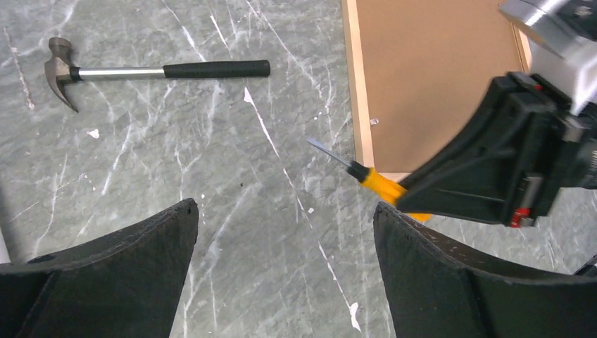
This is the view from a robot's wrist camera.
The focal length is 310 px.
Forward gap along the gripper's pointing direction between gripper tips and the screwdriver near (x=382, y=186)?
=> 70 millimeters.
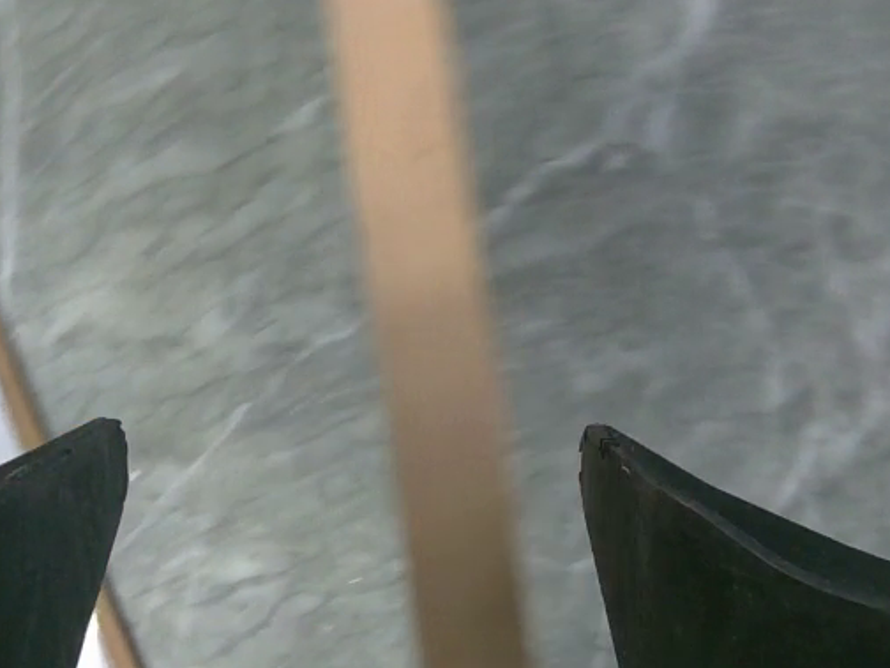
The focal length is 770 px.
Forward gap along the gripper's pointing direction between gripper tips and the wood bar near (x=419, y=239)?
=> 30 millimeters.
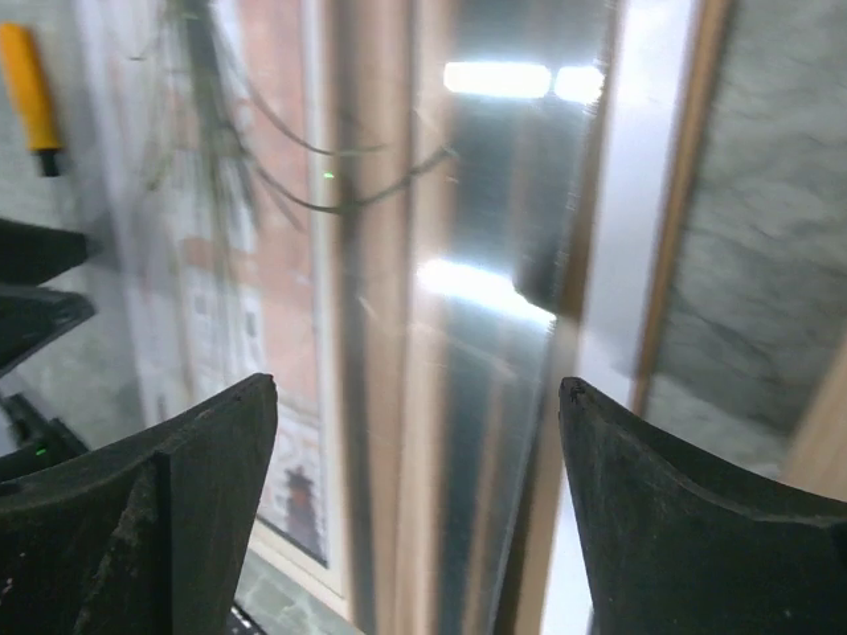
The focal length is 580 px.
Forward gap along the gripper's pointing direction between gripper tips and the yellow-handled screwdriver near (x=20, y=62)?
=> 251 millimeters.
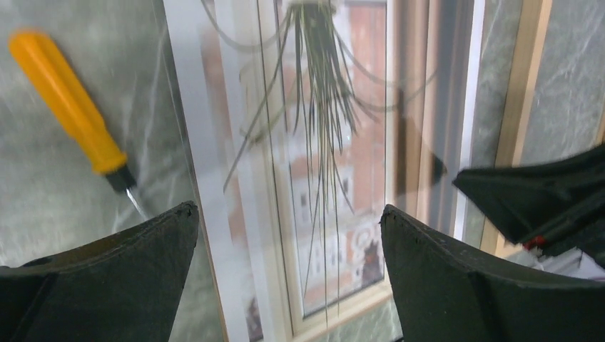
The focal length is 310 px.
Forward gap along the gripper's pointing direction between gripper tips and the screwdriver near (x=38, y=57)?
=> 50 millimeters.
